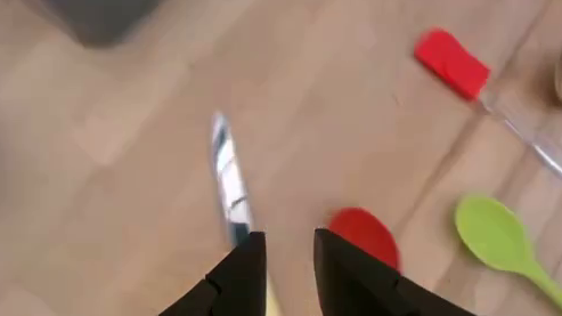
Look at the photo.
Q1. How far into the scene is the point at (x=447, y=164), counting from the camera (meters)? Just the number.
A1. 0.288

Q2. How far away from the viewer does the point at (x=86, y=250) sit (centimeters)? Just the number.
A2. 22.9

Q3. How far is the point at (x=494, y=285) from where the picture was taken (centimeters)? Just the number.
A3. 27.9

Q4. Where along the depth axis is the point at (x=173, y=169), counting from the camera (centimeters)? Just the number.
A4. 24.9

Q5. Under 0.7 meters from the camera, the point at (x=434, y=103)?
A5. yep

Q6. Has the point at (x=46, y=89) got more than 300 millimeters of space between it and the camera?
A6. nope

